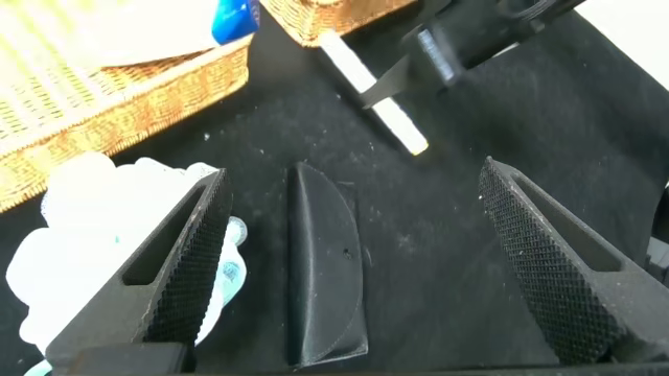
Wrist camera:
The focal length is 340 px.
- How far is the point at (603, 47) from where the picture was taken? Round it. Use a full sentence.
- The point at (603, 47) has a depth from the camera of 60 cm.
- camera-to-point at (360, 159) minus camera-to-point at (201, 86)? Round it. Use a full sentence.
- Relative to the camera, the point at (360, 159) is deeper than the point at (201, 86) by 5 cm.
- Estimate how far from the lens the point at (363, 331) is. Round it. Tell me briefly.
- The depth of the point at (363, 331) is 29 cm.
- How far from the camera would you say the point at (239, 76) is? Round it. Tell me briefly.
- The point at (239, 76) is at a depth of 36 cm.
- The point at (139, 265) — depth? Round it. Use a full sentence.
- Looking through the camera, the point at (139, 265) is about 8 cm away.
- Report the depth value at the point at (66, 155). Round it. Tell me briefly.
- The depth of the point at (66, 155) is 27 cm.
